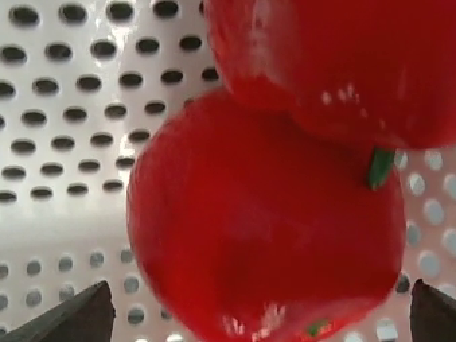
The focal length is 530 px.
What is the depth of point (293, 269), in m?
0.121
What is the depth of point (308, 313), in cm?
12.9
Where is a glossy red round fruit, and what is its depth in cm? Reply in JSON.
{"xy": [264, 243], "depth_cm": 11.9}
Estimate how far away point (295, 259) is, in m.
0.120
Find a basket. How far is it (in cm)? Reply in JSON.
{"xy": [14, 69], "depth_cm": 14.3}
